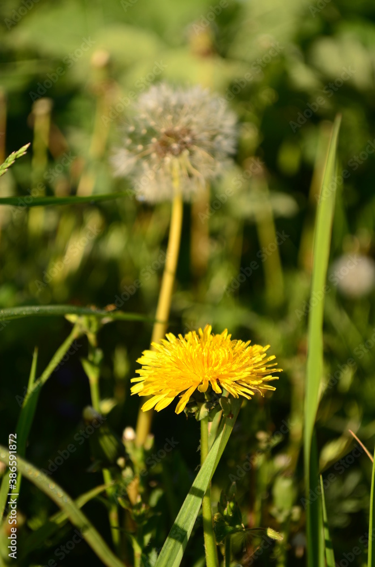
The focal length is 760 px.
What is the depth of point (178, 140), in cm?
28.0
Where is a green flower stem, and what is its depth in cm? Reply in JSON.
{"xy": [165, 295], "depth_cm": 28.1}
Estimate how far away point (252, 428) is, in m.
0.261
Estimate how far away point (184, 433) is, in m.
0.321
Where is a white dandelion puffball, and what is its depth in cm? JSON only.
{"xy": [175, 142], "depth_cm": 28.0}
